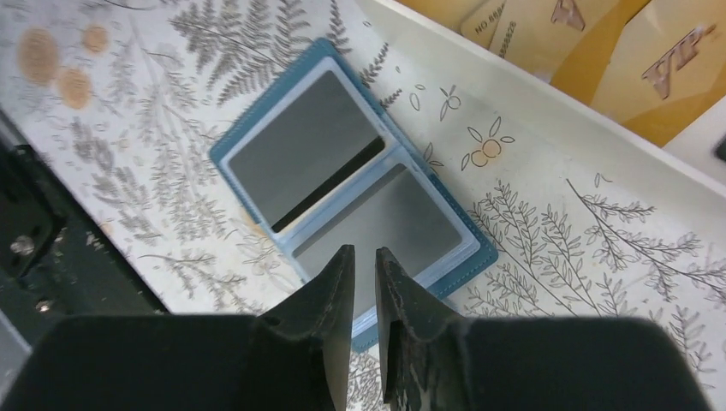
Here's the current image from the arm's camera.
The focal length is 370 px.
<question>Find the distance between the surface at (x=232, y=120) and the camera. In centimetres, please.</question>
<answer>About 23.2 centimetres</answer>
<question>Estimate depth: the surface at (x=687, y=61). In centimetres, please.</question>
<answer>About 16.2 centimetres</answer>
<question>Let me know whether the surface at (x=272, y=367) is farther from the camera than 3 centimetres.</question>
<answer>Yes</answer>
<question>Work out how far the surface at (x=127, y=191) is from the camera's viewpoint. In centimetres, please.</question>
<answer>About 26.1 centimetres</answer>
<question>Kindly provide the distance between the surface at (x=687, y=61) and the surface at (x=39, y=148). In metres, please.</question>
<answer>About 0.408 metres</answer>
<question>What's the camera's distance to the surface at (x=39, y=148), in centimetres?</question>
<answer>About 27.9 centimetres</answer>
